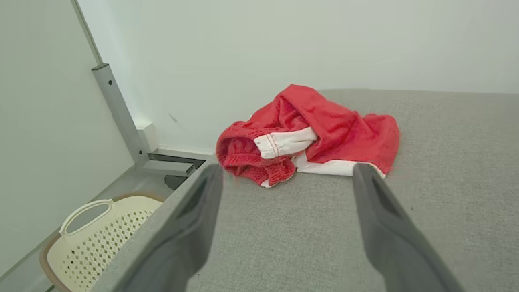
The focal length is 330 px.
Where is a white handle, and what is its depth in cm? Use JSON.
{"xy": [67, 223], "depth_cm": 68.6}
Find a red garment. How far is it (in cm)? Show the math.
Pixel: (305, 135)
Edges: (218, 141), (397, 125)
Size in the image = sqrt((397 - 218)**2 + (141 - 125)**2) = 180 px
Real size ~ 20.1 cm
Distance from the camera = focal length * real size / size in the image = 330 * 20.1 / 180 = 36.9 cm
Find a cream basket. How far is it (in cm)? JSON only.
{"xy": [79, 250], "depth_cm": 69.4}
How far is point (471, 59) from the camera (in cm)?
60.7
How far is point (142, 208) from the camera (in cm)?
76.0
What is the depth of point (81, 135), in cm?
83.9
